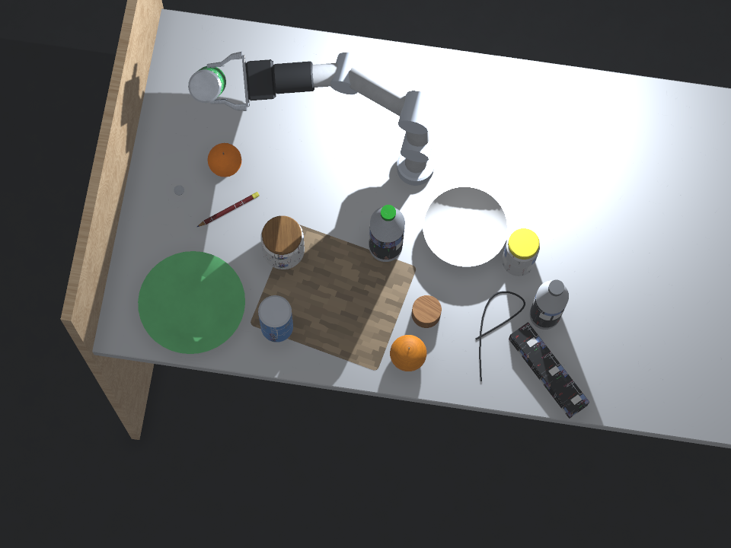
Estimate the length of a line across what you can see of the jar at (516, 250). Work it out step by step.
Real span ≈ 6.4 cm
Edge pixels: (505, 247), (536, 257)
Apparent span = sqrt((536 - 505)^2 + (257 - 247)^2) = 33 px
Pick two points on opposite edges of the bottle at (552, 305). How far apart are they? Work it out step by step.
Real span ≈ 6.1 cm
Edge pixels: (534, 297), (562, 310)
Apparent span = sqrt((562 - 534)^2 + (310 - 297)^2) = 31 px
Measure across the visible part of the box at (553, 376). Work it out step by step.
Real span ≈ 20.5 cm
Edge pixels: (517, 329), (579, 410)
Apparent span = sqrt((579 - 517)^2 + (410 - 329)^2) = 102 px
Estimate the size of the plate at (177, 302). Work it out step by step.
Real span ≈ 21.7 cm
Edge pixels: (138, 302), (244, 302)
Apparent span = 244 - 138 = 106 px
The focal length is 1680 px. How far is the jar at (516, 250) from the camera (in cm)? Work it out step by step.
Distance = focal length * real span / apparent span = 1680 * 6.4 / 33 = 325.8 cm
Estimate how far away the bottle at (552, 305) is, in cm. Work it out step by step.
Distance = focal length * real span / apparent span = 1680 * 6.1 / 31 = 330.6 cm
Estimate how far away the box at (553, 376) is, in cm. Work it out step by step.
Distance = focal length * real span / apparent span = 1680 * 20.5 / 102 = 337.6 cm
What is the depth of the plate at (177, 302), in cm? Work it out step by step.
Distance = focal length * real span / apparent span = 1680 * 21.7 / 106 = 343.9 cm
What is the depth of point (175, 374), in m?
4.268
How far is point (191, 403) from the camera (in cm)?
424.6
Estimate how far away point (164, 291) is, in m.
3.445
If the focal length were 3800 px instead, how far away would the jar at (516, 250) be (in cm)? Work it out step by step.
Distance = focal length * real span / apparent span = 3800 * 6.4 / 33 = 737.0 cm
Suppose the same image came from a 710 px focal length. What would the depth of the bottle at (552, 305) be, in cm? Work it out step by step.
Distance = focal length * real span / apparent span = 710 * 6.1 / 31 = 139.7 cm
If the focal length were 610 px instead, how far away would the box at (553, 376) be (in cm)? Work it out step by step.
Distance = focal length * real span / apparent span = 610 * 20.5 / 102 = 122.6 cm
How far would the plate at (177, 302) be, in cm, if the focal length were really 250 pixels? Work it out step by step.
Distance = focal length * real span / apparent span = 250 * 21.7 / 106 = 51.2 cm
